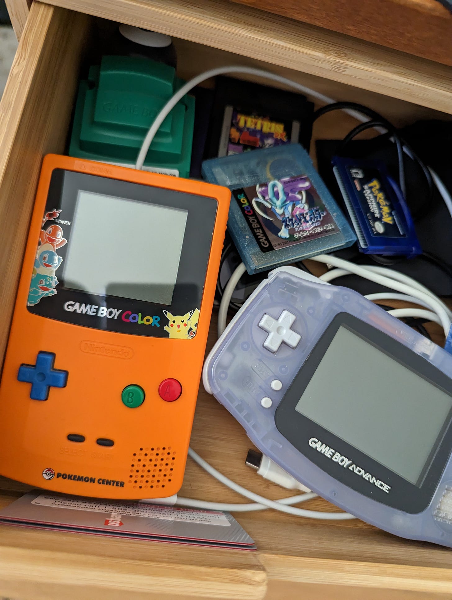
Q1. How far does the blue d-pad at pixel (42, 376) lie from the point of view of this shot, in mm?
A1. The blue d-pad at pixel (42, 376) sits about 256 mm away.

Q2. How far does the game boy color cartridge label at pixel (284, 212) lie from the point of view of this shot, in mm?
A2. The game boy color cartridge label at pixel (284, 212) sits about 304 mm away.

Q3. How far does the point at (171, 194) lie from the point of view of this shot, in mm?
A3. The point at (171, 194) sits about 267 mm away.

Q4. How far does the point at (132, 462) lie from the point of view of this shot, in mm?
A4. The point at (132, 462) sits about 261 mm away.

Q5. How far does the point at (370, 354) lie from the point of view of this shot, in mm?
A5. The point at (370, 354) sits about 276 mm away.

